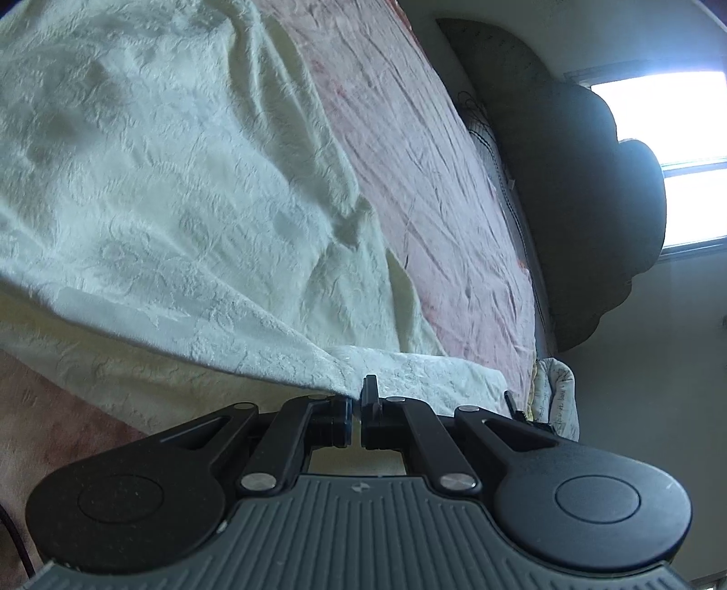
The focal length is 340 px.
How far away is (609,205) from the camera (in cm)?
113.6

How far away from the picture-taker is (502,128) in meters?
1.097

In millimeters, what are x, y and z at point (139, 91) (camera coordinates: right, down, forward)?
(-101, -97, 107)

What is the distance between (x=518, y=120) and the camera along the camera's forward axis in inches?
41.46

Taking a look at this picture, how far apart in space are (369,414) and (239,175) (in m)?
0.131

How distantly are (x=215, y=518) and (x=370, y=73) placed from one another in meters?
0.386

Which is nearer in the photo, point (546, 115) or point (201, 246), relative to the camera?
point (201, 246)

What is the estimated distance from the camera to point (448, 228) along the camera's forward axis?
1.314 ft

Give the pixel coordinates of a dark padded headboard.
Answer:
[569,182]

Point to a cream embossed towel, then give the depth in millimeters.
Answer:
(181,182), 131 millimeters

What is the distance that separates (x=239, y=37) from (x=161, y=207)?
0.124m

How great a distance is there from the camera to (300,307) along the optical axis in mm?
182

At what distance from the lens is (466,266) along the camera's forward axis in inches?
17.22

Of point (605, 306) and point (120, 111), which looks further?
point (605, 306)

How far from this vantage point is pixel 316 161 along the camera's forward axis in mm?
194

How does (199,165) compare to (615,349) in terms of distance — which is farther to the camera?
(615,349)

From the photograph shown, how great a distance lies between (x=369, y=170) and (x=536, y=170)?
1226mm

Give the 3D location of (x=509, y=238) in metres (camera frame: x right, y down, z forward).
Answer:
(0.350, -0.151, 0.724)

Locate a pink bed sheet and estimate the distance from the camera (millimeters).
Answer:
[431, 158], 394 millimeters

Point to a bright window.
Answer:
(682,158)

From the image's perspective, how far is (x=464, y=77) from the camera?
39.65 inches

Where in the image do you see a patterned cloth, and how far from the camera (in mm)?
[555,390], 902 mm
